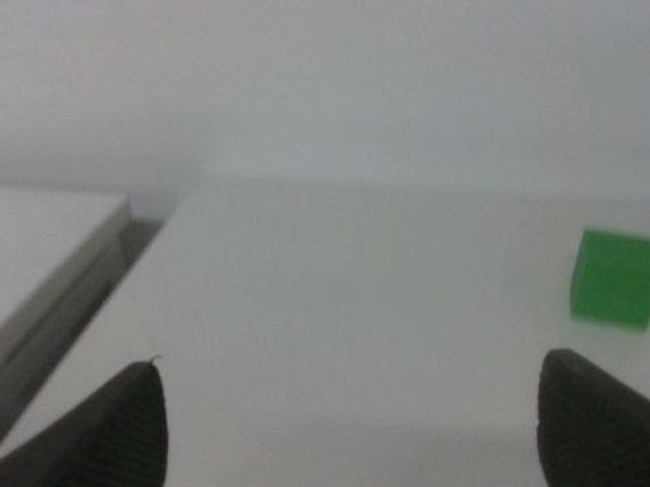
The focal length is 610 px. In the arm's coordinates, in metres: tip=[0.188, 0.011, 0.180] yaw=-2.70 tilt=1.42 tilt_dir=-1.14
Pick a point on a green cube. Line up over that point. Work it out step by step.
Green cube: at (615, 276)
Going straight down, the gripper lands: below the picture
Error right in the picture ~ 0.198 m
Error up in the picture ~ 0.264 m
Picture right, in the arm's axes = (cos(yaw), sin(yaw)) = (cos(-2.70), sin(-2.70)) = (-0.904, -0.427)
Picture up, in the arm's axes = (-sin(yaw), cos(yaw)) = (0.427, -0.904)
Move = error right * picture right + error up * picture up = 0.198 * (-0.904, -0.427) + 0.264 * (0.427, -0.904) = (-0.066, -0.323) m
Target = tip + move = (0.188, 0.011) + (-0.066, -0.323) = (0.122, -0.312) m
Distance to move = sqrt((-0.066)**2 + (-0.323)**2) = 0.330 m
Already lined up (within 0.02 m)? 0.330 >= 0.02, so no
